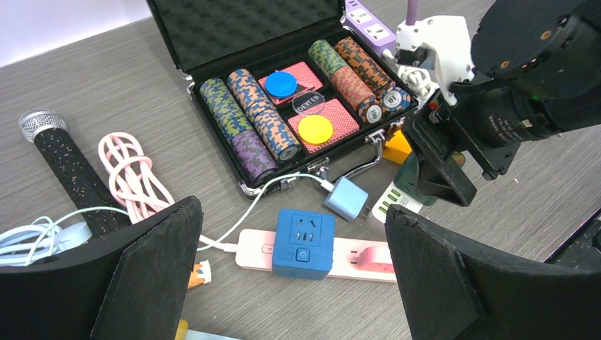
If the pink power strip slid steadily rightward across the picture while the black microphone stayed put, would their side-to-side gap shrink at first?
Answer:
no
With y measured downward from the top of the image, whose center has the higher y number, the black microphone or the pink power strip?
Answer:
the pink power strip
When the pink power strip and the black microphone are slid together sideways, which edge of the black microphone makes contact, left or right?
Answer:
right
